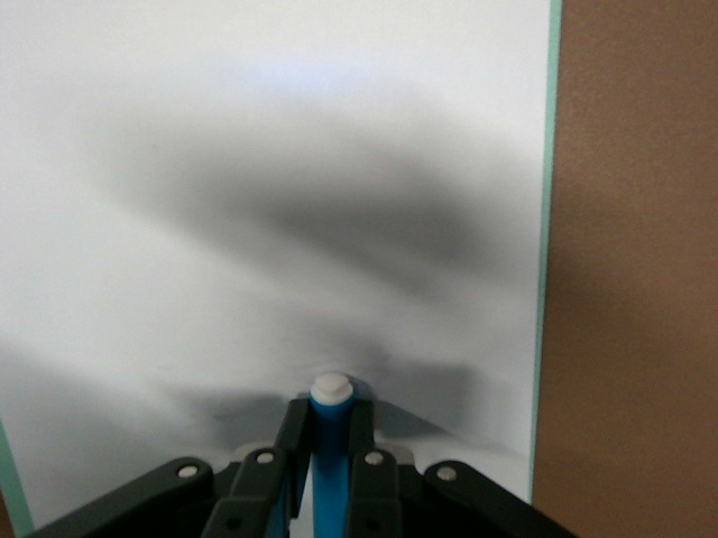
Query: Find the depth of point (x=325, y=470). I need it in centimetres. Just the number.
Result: 15.4
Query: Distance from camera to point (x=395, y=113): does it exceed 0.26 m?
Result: No.
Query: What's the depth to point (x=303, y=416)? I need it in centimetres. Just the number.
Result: 14.6
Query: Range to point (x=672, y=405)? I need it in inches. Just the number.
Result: 6.3
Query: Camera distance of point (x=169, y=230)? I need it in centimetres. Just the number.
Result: 15.1
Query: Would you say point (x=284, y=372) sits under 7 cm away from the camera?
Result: No.
